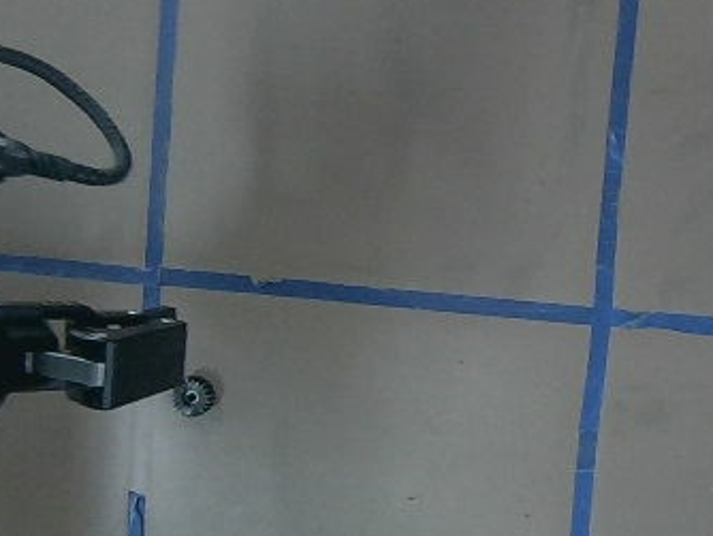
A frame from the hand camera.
Q: What is the true 3D distance from the point at (331, 383) to the point at (664, 297)?
1) 17.5 cm 2) 64.1 cm 3) 27.0 cm 4) 41.6 cm
A: 1)
Q: The point at (331, 383) is how far from the camera?
1) 12.8 cm 2) 103.9 cm 3) 51.7 cm 4) 25.7 cm
A: 3)
Q: Where along the depth axis is the point at (178, 443), counting from the camera?
1) 53.5 cm 2) 111.3 cm
A: 1)
Q: What depth does the camera see the point at (553, 65) at?
1) 92.5 cm 2) 48.4 cm
A: 2)
Q: Depth of the point at (346, 421) from the viewer?
1) 98.1 cm 2) 51.7 cm 3) 353.0 cm 4) 186.1 cm
A: 2)
Q: Say how far the point at (244, 421) is from the point at (553, 65).
1) 24.2 cm 2) 15.5 cm 3) 58.4 cm 4) 37.5 cm
A: 1)
